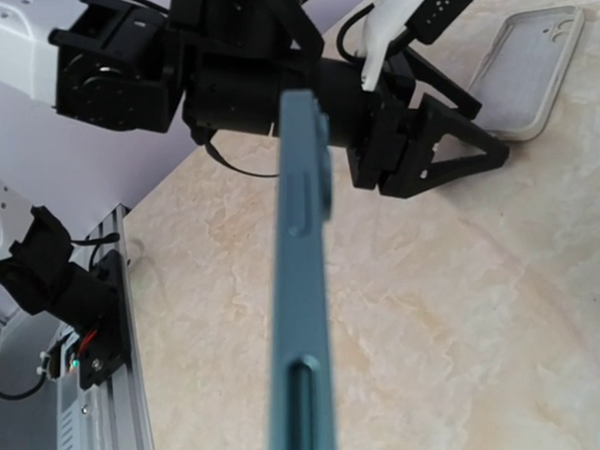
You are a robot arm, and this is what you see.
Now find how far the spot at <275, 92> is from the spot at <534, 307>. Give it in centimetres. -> about 19.5 cm
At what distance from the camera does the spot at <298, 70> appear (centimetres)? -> about 29.9 cm
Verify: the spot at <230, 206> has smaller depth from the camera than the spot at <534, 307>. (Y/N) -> N
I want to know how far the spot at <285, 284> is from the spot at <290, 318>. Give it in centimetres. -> about 0.6 cm
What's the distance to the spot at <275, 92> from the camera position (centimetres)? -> about 29.9 cm
